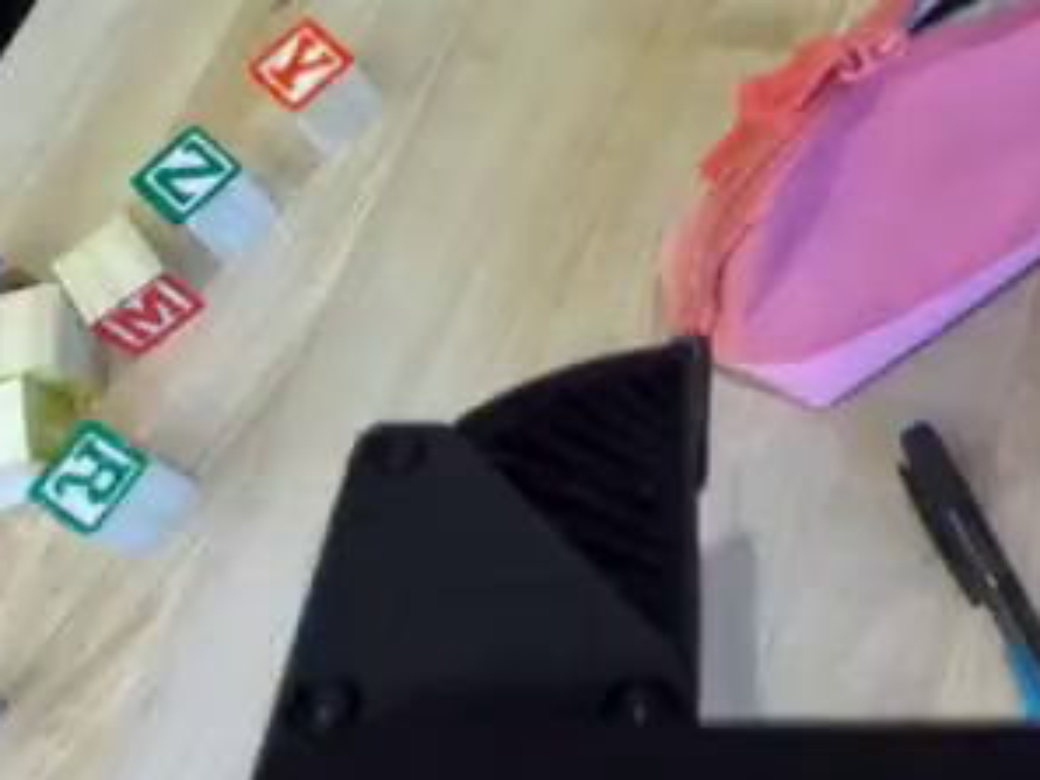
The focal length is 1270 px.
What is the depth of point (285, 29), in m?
0.494
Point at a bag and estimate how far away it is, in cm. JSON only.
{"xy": [954, 127], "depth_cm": 35.6}
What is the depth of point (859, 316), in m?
0.379
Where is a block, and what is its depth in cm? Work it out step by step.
Location: (113, 494)
Edge pixels: (57, 458), (170, 529)
Apparent size = sqrt((170 - 57)^2 + (529 - 458)^2) = 133 px
Real size: about 4.0 cm
Depth = focal length * real size / apparent size = 1270 * 4.0 / 133 = 38.2 cm
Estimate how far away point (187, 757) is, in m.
0.382
